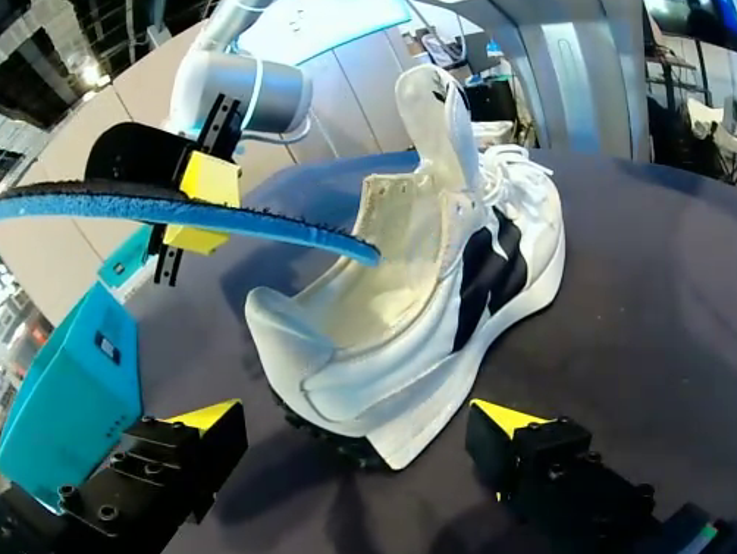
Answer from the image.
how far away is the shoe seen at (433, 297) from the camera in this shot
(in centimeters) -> 14.0cm
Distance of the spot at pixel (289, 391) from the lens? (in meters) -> 0.128m
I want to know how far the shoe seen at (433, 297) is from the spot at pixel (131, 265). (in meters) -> 1.707m
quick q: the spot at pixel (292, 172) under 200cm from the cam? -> yes
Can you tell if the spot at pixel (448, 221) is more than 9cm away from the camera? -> yes
